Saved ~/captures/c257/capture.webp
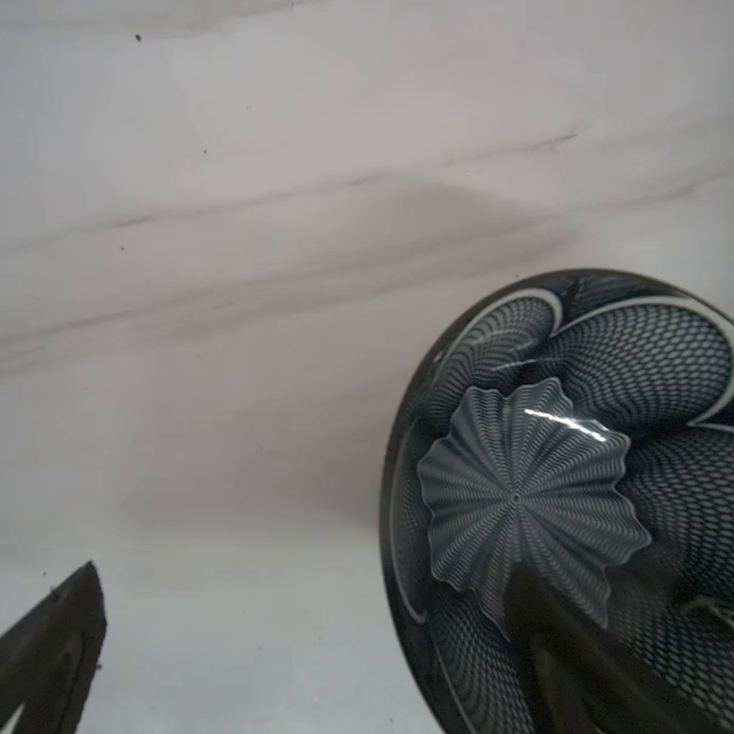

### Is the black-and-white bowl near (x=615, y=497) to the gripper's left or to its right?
right

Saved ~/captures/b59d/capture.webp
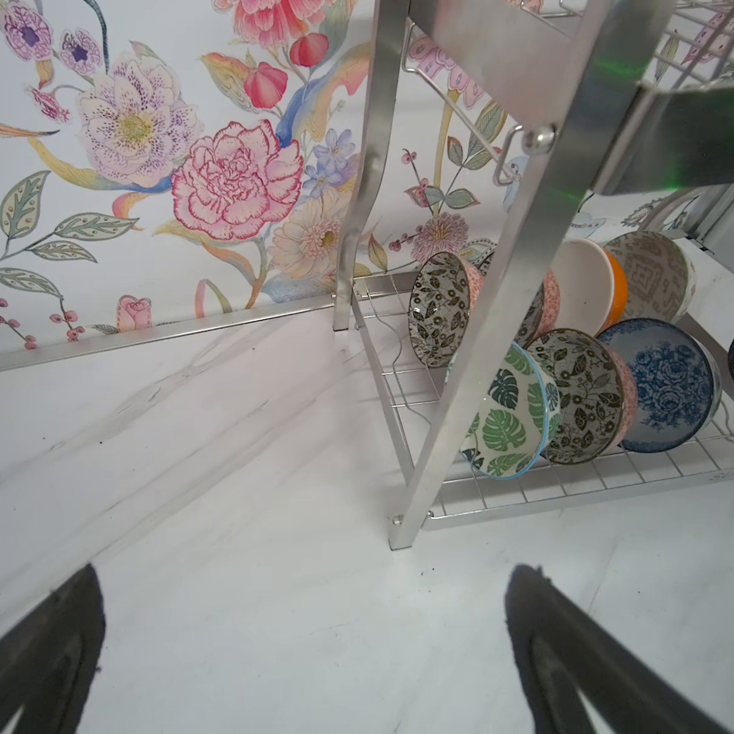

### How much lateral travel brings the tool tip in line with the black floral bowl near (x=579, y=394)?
9.4 inches right

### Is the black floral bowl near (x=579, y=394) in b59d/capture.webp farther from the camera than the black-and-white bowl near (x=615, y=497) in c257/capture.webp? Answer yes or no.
yes

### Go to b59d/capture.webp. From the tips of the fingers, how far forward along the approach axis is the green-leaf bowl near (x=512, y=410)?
9.7 inches

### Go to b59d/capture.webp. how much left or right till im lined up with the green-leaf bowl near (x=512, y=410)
7.3 inches right

